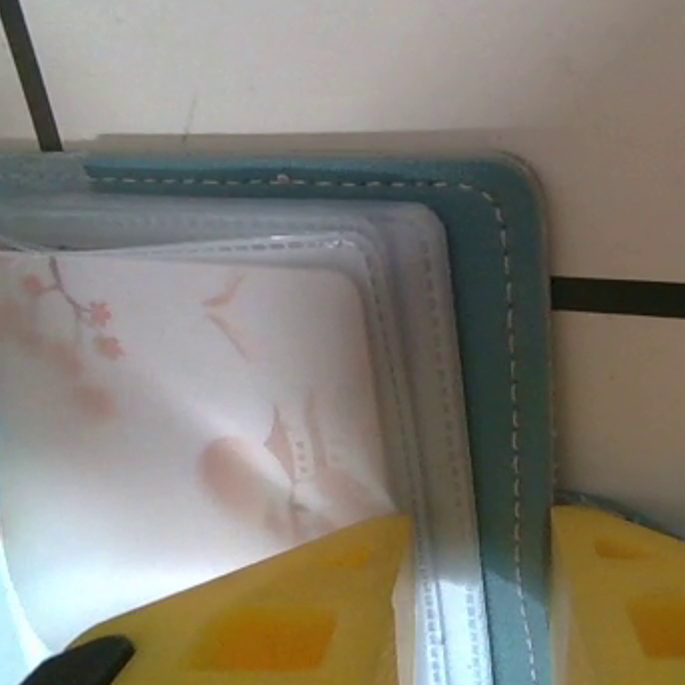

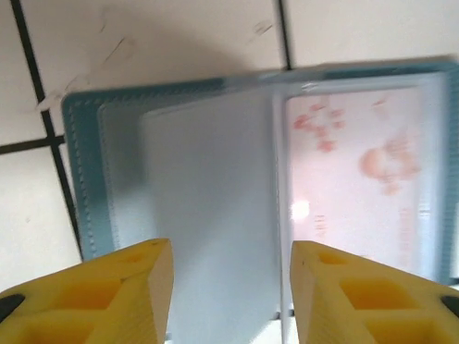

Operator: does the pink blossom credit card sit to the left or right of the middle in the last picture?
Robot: Right
